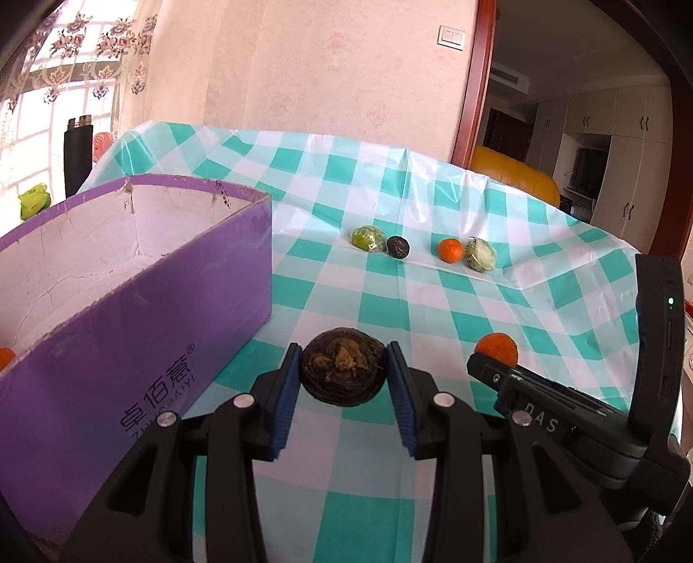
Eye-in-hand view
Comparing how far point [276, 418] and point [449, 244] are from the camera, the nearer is point [276, 418].
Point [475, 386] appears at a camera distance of 0.21 m.
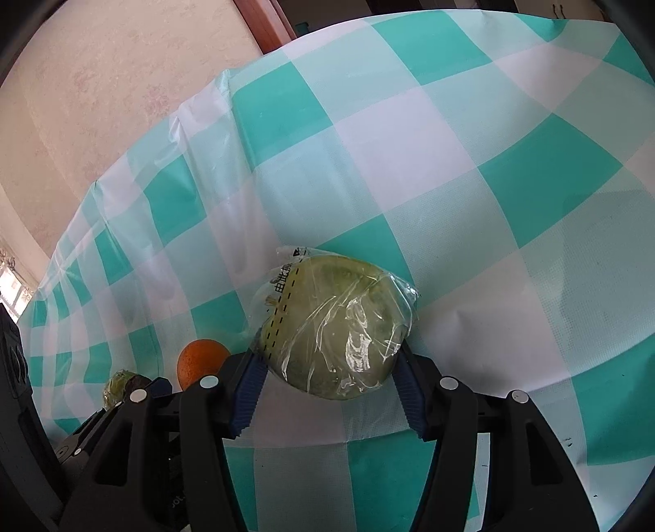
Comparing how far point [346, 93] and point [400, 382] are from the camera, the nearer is point [400, 382].
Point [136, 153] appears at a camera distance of 0.15 m.
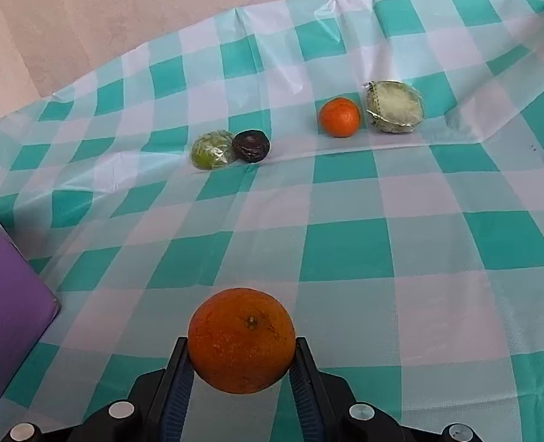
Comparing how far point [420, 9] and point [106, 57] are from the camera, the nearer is point [420, 9].
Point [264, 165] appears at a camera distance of 0.34 m.
